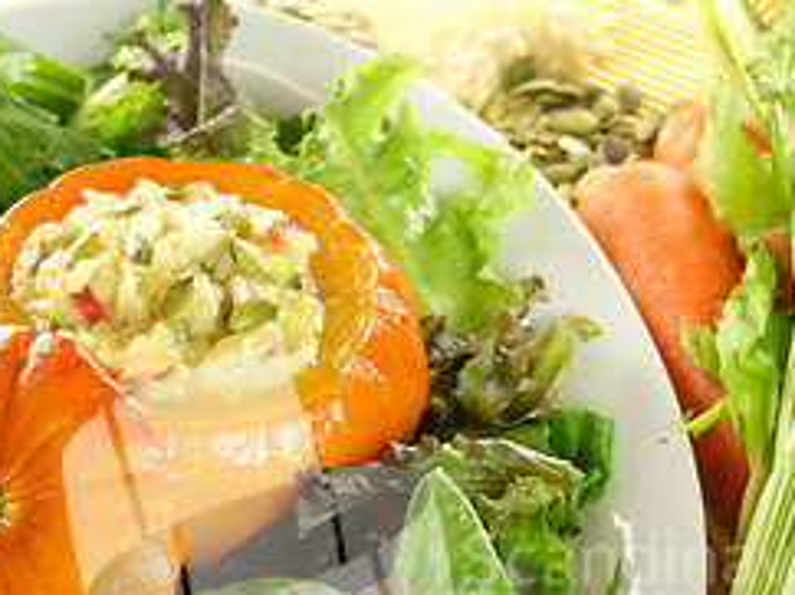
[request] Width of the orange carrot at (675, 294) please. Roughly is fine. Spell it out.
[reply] three centimetres
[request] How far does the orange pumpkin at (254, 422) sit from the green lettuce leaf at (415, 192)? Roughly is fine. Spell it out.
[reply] eleven centimetres
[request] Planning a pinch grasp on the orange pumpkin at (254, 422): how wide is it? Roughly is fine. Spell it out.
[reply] eleven centimetres
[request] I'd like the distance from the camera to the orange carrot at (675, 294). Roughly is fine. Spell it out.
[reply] sixty-eight centimetres
